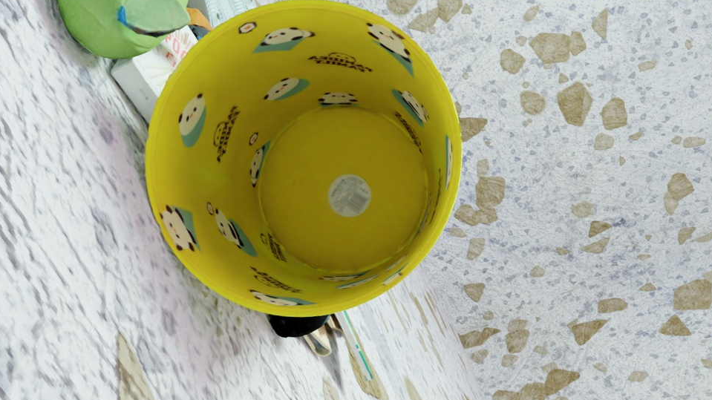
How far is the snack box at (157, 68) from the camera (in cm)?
63.6
